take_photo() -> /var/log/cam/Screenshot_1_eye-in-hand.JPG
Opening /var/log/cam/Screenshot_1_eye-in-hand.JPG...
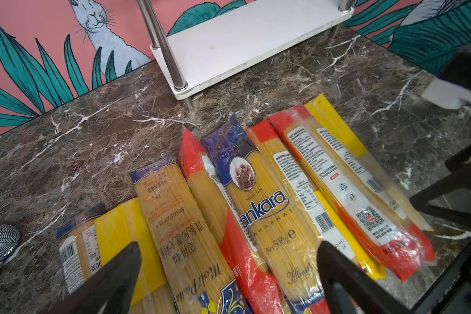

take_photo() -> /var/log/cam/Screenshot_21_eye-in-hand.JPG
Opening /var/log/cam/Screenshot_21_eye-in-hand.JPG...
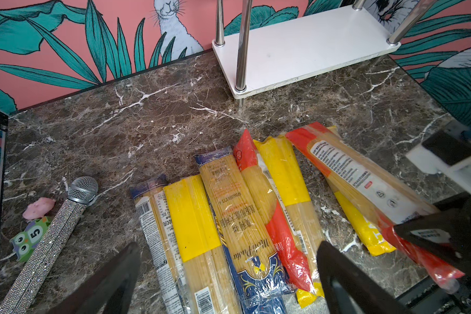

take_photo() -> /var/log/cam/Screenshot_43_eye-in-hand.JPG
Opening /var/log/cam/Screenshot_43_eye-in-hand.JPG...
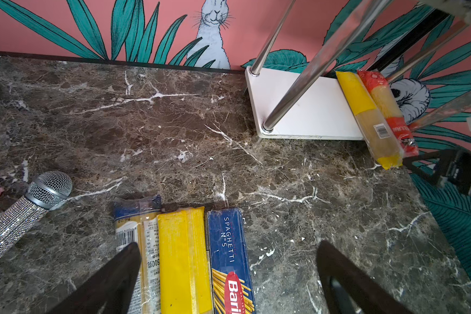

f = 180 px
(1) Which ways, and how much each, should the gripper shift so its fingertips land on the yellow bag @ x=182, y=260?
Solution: 6.9 centimeters left, 19.1 centimeters down, 12.2 centimeters forward.
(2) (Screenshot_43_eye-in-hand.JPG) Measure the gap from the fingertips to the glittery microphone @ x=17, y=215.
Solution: 33.4 centimeters.
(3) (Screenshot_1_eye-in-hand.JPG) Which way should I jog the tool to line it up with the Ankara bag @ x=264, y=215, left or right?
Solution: Right.
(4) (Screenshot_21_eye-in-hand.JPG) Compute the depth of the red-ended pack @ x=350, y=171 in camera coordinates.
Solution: 27.5 centimeters.
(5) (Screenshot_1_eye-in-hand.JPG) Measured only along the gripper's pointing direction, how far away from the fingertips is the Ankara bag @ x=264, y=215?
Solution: 12.2 centimeters.
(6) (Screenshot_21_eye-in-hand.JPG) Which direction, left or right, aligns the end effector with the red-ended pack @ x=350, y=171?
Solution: Right.
